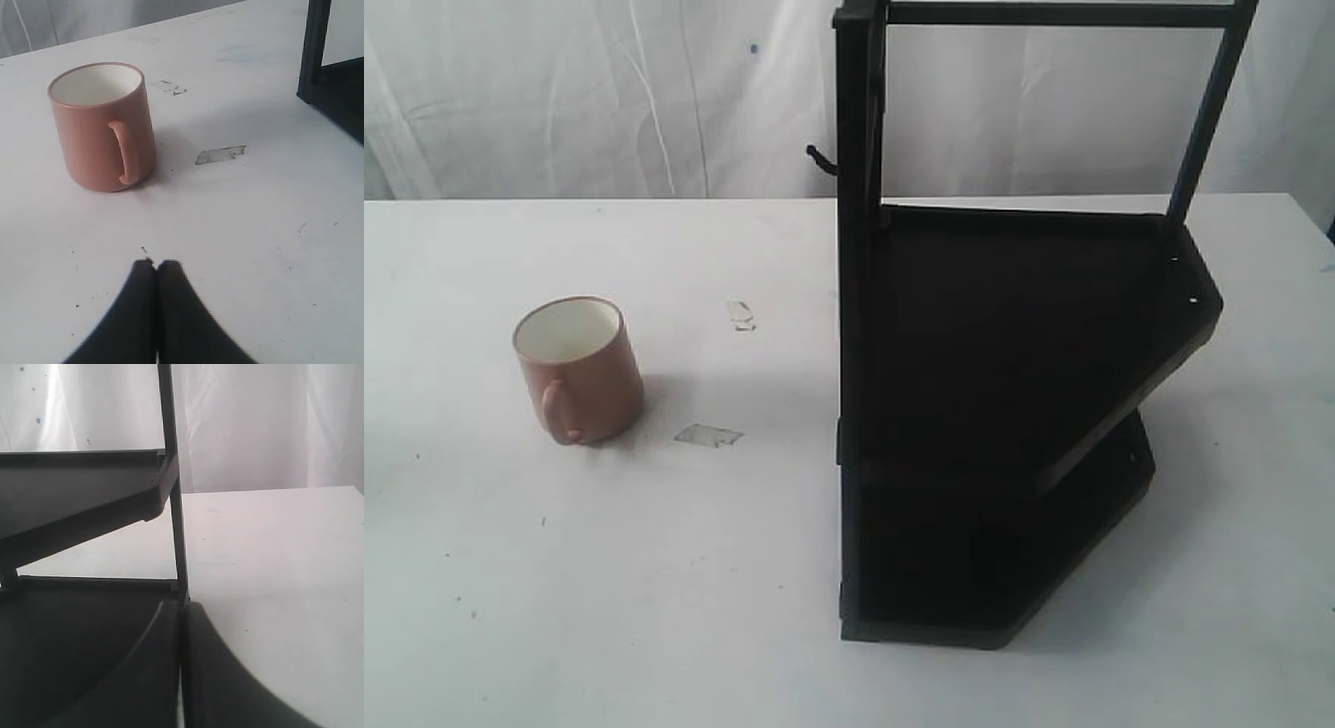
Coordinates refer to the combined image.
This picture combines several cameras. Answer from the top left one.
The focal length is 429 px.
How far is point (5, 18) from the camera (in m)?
0.731
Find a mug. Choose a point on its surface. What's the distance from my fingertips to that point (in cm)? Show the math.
Where the fingertips would meet: pixel (156, 291), depth ~ 12.0 cm
Mug: pixel (102, 126), depth ~ 33.4 cm
Ahead = object depth - fingertip depth = 33.4 - 12.0 = 21.4 cm
Right of the fingertips ~ -3.9 cm
Down from the fingertips ~ -7.1 cm
Distance = sqrt(ahead**2 + right**2 + down**2) = sqrt(21.4**2 + (-3.9)**2 + (-7.1)**2) = 22.9 cm
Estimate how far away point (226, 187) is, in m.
0.372
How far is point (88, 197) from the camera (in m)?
0.379
